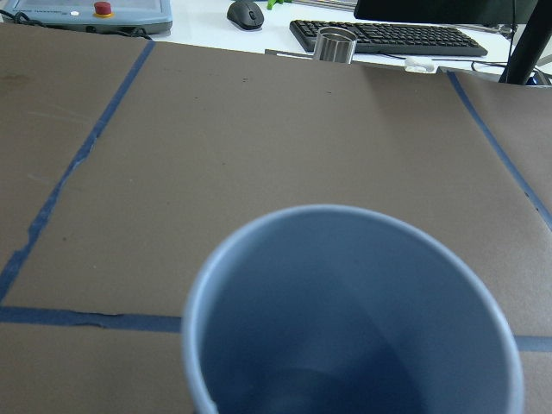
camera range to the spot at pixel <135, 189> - 12.1in
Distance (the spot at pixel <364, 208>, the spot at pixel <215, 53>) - 12.1in
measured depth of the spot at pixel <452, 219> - 13.0in
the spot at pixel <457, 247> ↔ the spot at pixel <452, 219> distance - 1.2in
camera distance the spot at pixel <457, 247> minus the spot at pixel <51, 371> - 4.1in
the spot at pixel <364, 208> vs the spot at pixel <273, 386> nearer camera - The spot at pixel <273, 386>
